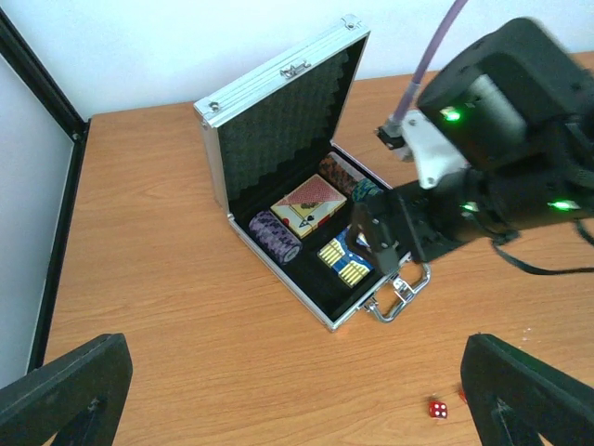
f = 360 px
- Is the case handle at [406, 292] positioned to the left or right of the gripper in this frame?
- Right
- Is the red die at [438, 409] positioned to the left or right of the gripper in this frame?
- Right
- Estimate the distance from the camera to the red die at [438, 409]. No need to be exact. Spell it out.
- Thirty-nine centimetres
